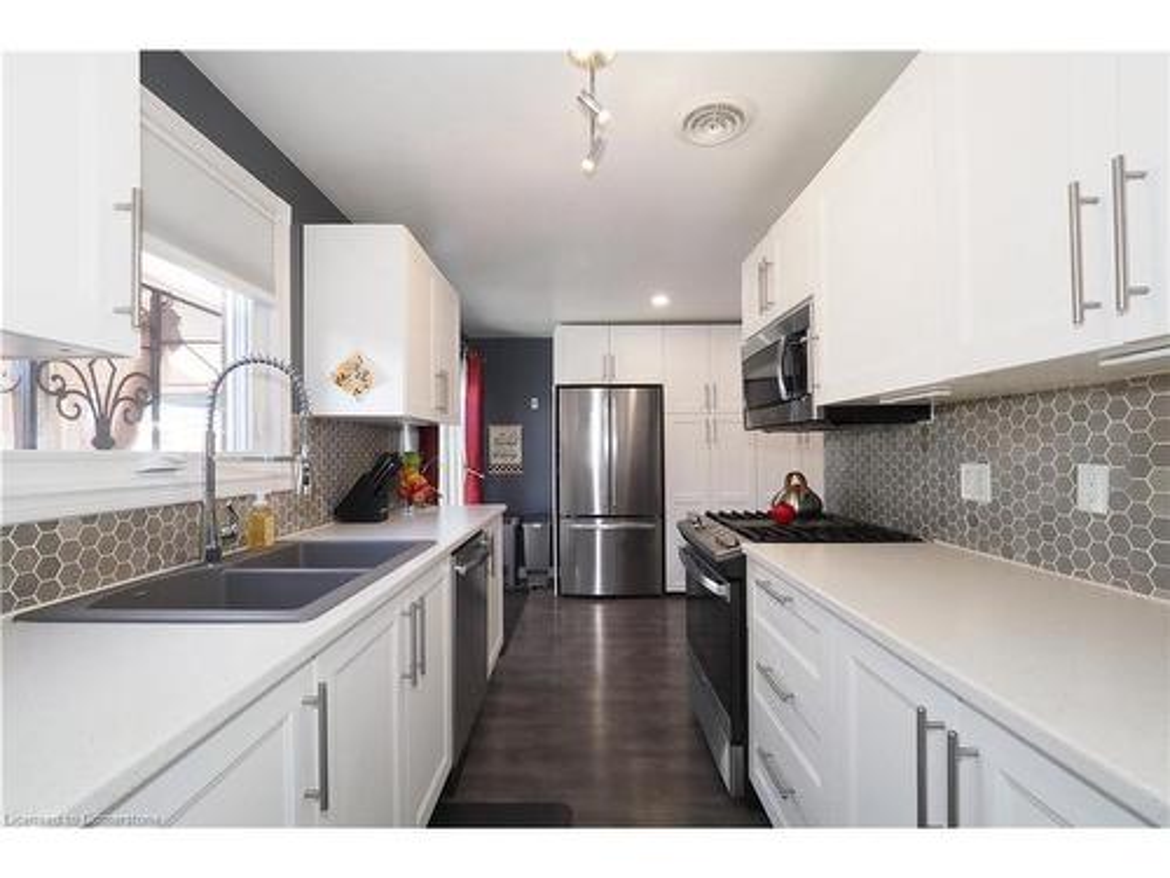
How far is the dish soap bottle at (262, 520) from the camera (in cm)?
186.6
